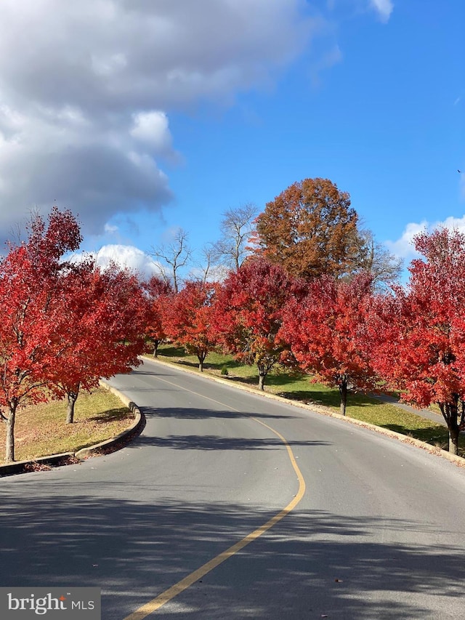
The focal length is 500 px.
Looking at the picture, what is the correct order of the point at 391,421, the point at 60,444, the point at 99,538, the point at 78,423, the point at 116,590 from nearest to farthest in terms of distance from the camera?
the point at 116,590, the point at 99,538, the point at 60,444, the point at 78,423, the point at 391,421

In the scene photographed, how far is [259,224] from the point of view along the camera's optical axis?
4925 cm

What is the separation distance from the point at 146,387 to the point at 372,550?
25009 mm

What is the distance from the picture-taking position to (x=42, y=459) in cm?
1146

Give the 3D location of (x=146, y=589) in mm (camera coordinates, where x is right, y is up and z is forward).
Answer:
(-783, -2537, 4512)

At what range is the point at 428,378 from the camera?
1617cm

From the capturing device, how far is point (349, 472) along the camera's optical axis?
1125 cm

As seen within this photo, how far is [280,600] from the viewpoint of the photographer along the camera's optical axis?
14.6 feet

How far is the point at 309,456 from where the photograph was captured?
13.1 meters

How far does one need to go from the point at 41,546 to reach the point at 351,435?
45.7ft

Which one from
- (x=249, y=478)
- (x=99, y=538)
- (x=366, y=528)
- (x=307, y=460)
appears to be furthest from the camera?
(x=307, y=460)

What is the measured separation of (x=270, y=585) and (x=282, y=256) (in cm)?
4294

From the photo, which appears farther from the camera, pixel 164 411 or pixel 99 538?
pixel 164 411

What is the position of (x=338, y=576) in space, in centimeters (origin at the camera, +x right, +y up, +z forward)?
(109, -273, 509)

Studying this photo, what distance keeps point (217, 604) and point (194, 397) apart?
2251cm

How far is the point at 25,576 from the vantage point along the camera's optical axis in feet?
15.5

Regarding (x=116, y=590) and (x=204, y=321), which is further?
(x=204, y=321)

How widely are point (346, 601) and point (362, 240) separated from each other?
49466 mm

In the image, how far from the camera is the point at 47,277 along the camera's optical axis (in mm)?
14016

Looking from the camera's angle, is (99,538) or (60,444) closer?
(99,538)

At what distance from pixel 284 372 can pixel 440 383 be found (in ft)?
89.1

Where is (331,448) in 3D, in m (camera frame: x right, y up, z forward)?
(2.92, -4.08, 14.60)

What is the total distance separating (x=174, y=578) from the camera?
4773mm
